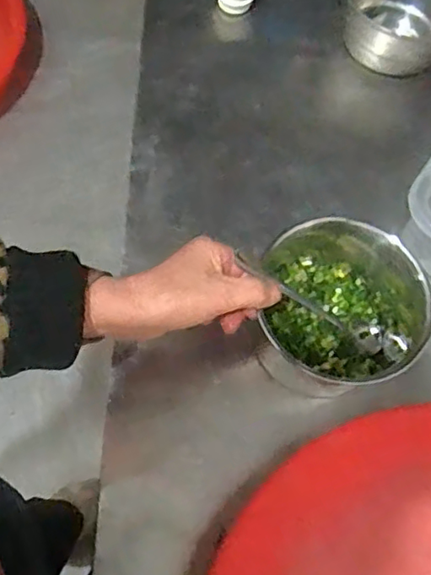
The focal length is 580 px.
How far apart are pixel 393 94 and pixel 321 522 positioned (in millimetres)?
450

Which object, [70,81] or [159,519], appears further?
[70,81]

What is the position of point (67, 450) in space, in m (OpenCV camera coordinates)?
(-0.312, 0.338, 1.205)

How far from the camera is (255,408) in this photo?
51.3cm

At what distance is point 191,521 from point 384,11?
22.76 inches

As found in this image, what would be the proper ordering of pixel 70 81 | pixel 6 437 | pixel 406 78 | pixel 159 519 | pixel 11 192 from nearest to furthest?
pixel 159 519 < pixel 406 78 < pixel 6 437 < pixel 11 192 < pixel 70 81

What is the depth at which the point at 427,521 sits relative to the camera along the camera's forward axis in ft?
1.458

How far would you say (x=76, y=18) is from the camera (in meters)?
1.620

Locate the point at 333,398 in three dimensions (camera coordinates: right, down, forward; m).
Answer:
(0.101, 0.094, 0.513)

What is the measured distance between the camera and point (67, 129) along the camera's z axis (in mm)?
1432

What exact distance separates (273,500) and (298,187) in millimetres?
304

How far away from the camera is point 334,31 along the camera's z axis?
0.658m

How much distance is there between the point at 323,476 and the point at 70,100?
4.287 feet

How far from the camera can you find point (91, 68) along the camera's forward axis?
154.8cm

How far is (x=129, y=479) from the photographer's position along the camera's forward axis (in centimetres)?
48.5

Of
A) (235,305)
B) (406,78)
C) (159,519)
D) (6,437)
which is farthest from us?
(6,437)

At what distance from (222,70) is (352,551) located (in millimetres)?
497

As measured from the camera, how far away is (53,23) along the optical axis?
161.4 cm

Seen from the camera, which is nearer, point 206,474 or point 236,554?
point 236,554

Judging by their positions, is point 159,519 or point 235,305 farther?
point 159,519

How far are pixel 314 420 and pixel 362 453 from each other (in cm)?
5.8

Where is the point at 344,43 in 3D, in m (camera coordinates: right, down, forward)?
(0.145, -0.277, 0.652)

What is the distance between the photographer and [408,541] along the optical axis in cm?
43.9
